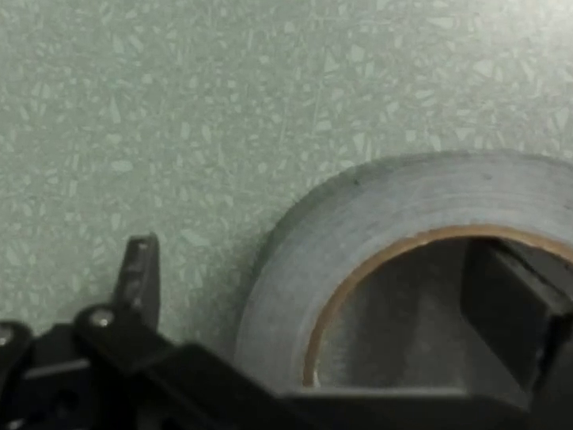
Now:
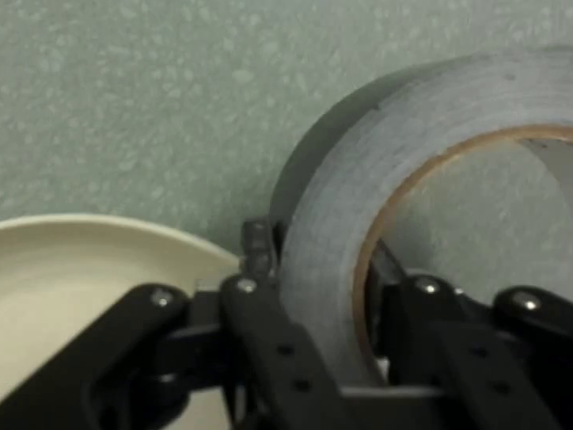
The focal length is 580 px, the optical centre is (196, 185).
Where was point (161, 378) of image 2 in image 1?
on the gripper
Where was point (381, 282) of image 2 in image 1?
on the gripper
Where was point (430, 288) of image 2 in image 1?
on the gripper
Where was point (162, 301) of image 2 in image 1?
on the gripper
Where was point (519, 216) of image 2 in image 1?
out of view
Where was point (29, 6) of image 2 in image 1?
out of view
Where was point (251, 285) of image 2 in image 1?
on the gripper
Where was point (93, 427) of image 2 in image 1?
on the gripper
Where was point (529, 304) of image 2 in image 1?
on the gripper
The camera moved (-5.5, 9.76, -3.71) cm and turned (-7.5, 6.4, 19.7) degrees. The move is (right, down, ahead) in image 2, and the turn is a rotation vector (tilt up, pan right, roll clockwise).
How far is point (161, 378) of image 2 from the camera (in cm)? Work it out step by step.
In image 1: it moves with the camera, so can't triangulate
Depth ≈ 11.8 cm
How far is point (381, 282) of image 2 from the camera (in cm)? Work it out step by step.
In image 1: it moves with the camera, so can't triangulate
Depth ≈ 13.8 cm
